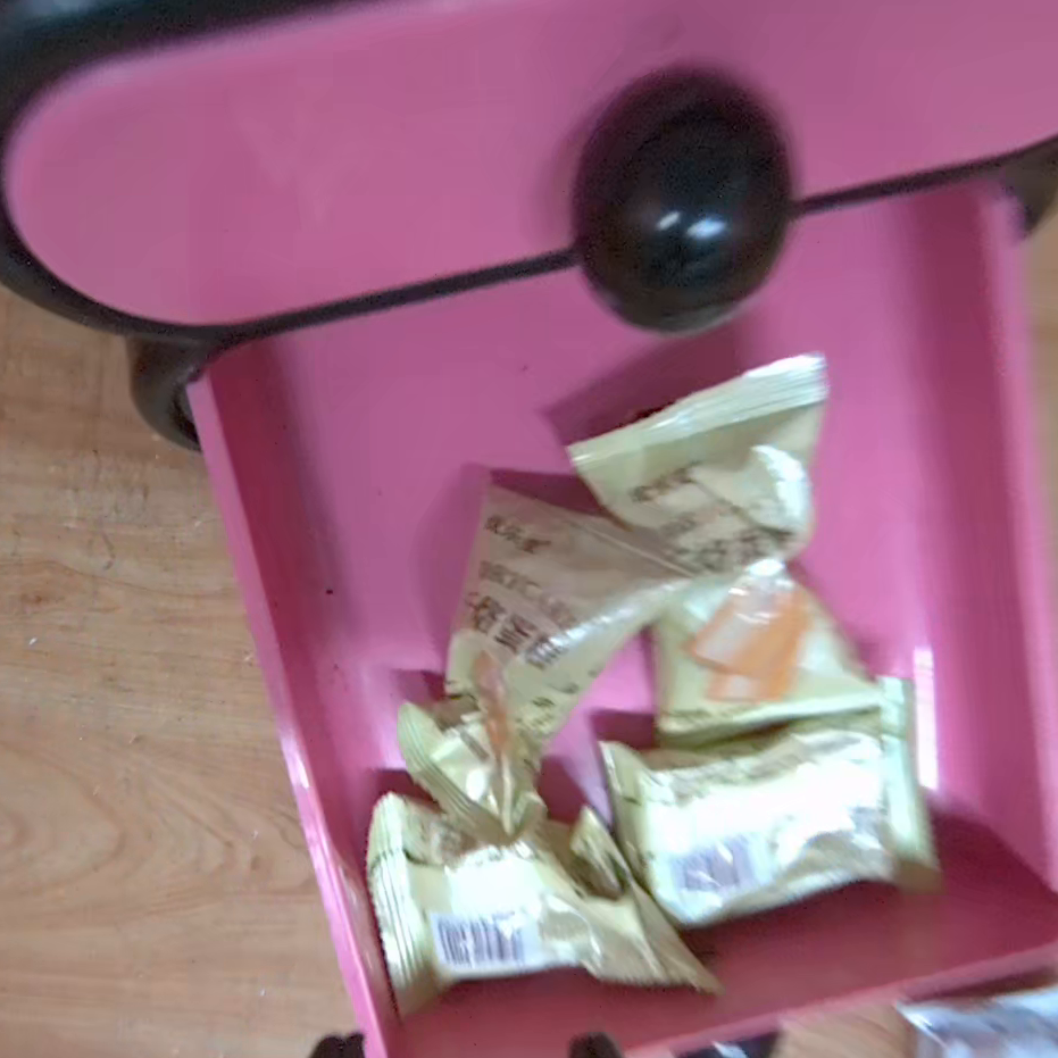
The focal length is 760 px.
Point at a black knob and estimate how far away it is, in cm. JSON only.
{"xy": [681, 208], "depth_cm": 10.4}
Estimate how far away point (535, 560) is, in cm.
17.8
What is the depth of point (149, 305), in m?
0.12
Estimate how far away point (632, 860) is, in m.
0.20
